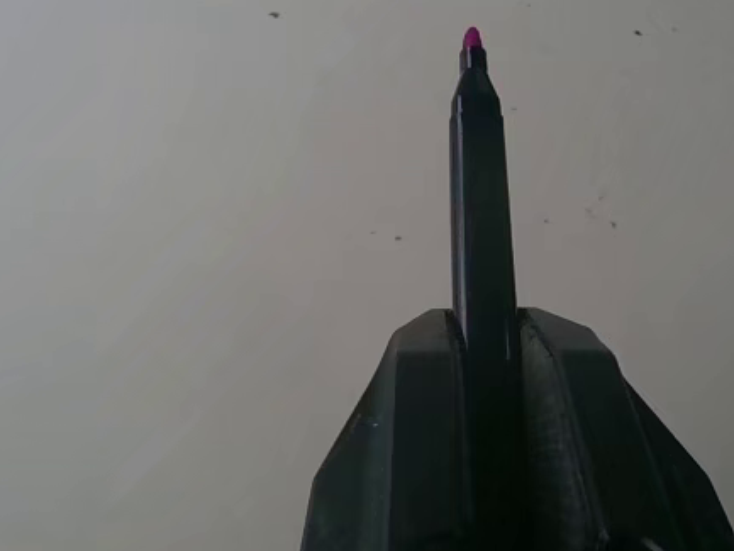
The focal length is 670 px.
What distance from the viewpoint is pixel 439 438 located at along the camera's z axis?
6.4cm

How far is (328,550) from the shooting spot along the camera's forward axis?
0.199 feet

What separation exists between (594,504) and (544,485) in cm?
1.2

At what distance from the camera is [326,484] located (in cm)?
6.6

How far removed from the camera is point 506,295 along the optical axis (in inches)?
3.51

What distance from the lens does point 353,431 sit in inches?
2.77

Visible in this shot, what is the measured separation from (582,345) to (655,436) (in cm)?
1.3

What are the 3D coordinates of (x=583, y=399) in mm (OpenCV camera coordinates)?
(22, 13, 67)

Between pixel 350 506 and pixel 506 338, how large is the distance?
0.108 feet

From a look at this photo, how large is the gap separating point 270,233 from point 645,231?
0.102 meters

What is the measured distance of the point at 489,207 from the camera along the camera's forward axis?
0.097 metres

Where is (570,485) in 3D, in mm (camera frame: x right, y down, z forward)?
(19, 20, 62)

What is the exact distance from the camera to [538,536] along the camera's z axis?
7.1 centimetres

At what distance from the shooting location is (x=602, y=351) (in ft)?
0.238

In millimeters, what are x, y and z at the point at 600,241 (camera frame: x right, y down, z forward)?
(63, -9, 176)

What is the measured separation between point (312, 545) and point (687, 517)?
0.035 meters

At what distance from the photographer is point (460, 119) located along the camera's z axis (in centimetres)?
10.5
